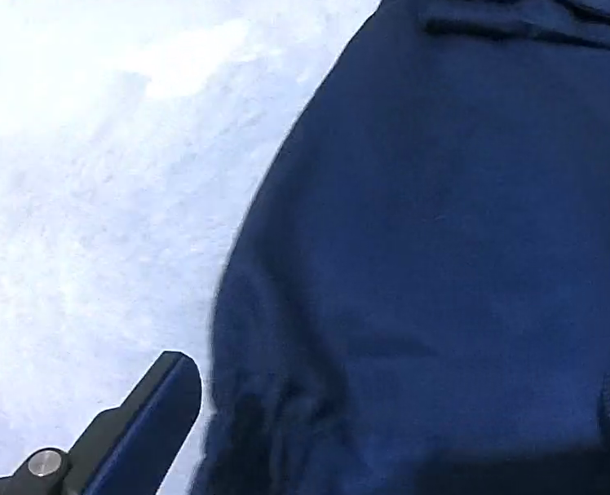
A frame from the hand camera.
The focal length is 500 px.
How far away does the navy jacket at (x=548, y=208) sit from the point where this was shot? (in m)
0.172 m or so.
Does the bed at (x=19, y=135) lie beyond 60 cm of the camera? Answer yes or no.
No
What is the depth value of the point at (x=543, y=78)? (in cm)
22.5 cm or so.
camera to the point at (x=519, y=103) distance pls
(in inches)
The depth is 8.4 in.
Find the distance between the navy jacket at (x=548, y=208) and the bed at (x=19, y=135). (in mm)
roughly 304 mm
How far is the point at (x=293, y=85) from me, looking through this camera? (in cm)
That's 27.1 cm.
